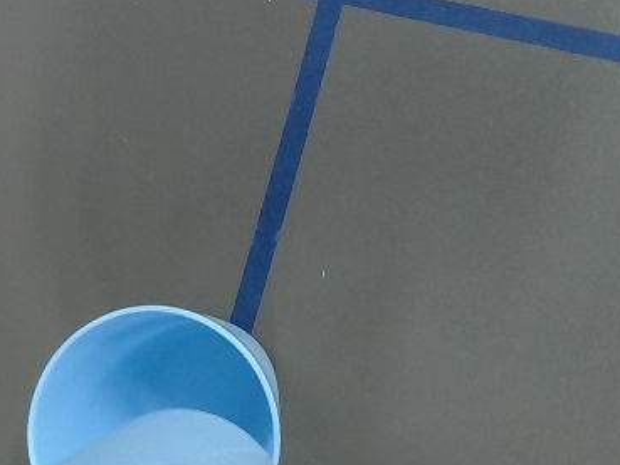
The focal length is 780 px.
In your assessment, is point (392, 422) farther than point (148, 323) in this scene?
Yes

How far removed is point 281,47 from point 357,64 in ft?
0.103

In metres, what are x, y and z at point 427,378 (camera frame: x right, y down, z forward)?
(0.045, 0.056, 0.306)

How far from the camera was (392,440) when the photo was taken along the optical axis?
1.006 feet

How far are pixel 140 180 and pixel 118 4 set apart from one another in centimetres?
7.6

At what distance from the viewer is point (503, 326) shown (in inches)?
12.00

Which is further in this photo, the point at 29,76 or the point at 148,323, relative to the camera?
the point at 29,76

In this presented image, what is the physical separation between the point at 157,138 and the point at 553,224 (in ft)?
0.524

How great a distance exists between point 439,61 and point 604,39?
0.061 metres

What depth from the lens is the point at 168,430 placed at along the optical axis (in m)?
0.216

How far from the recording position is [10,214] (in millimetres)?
320

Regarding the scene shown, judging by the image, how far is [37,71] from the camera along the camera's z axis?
32.1cm

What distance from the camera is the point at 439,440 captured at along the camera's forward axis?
0.306 m

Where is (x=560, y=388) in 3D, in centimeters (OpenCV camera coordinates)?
(9.3, 5.8, 30.3)

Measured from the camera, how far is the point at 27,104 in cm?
32.1

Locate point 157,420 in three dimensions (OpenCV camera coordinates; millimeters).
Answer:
(-46, 56, 230)

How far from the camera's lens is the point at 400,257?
30.8cm

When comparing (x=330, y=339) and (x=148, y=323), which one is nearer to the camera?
(x=148, y=323)

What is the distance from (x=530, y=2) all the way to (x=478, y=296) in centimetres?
11.6

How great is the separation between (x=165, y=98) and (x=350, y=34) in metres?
0.080

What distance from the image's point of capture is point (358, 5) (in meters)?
0.312
